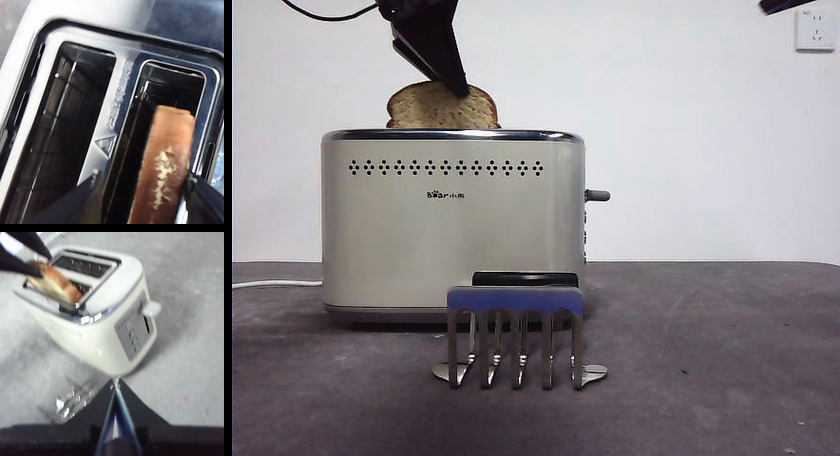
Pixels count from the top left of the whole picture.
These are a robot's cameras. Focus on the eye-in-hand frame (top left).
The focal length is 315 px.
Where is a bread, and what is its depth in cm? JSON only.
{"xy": [159, 180], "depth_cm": 12.3}
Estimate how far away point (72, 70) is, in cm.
21.7
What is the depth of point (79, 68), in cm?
22.2
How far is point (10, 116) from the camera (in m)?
0.190
